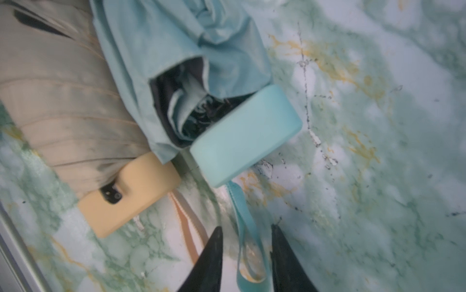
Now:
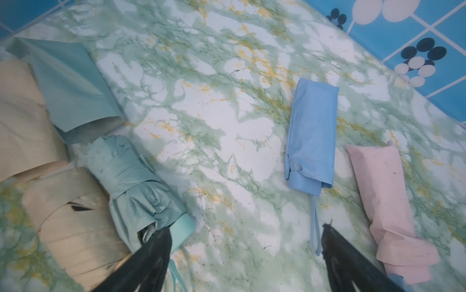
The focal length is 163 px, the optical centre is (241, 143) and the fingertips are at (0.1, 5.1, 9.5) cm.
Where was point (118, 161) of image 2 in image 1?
out of view
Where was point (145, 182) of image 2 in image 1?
out of view
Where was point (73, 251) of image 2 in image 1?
[27, 115]
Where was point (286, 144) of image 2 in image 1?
out of view
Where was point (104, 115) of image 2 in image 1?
out of view
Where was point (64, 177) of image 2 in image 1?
out of view
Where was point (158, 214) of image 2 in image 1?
[215, 48]
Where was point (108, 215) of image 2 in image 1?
[105, 62]
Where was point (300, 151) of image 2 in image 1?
out of view
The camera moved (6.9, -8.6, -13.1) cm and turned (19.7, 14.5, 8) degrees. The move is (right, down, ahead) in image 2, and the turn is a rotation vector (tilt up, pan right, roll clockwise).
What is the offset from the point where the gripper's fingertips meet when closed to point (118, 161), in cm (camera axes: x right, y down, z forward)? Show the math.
Same point in image 1: out of view, so can't triangulate
Depth by eye: about 21.4 cm
Right of the camera: about -16.3 cm
Down from the camera: about 2.3 cm
From the fingertips = (right, down, depth) - fingertips = (-16.3, 2.3, 21.4) - (0.1, 5.1, 9.5) = (-16.4, -2.8, 11.9) cm
Between the fingers? no
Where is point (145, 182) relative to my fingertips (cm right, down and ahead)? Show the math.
Same point in image 1: out of view, so can't triangulate
Depth by eye: about 20.9 cm
Right of the camera: about -12.5 cm
Down from the camera: about 4.7 cm
From the fingertips = (right, down, depth) - fingertips = (-12.5, 4.7, 20.9) - (0.1, 5.1, 9.5) = (-12.6, -0.4, 11.4) cm
Between the fingers? no
